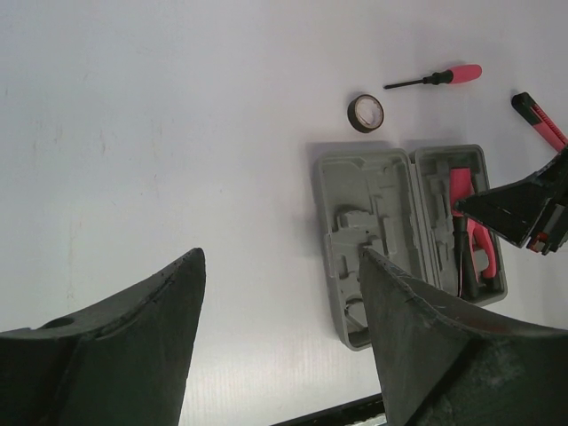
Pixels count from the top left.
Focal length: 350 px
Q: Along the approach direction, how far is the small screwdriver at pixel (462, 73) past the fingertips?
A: about 34.9 centimeters
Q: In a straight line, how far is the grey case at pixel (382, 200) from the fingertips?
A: about 26.9 centimeters
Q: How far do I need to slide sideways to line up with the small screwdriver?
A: right 23.7 centimeters
